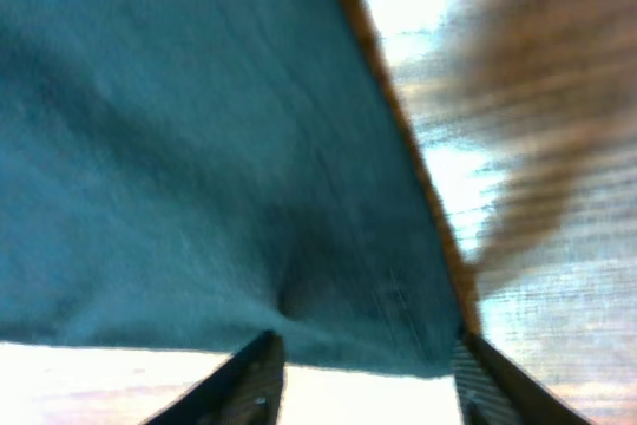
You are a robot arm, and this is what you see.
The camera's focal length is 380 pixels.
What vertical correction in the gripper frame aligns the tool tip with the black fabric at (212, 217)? up 2.9 centimeters
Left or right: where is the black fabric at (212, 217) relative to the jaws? left
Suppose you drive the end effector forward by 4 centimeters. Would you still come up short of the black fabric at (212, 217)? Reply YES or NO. NO
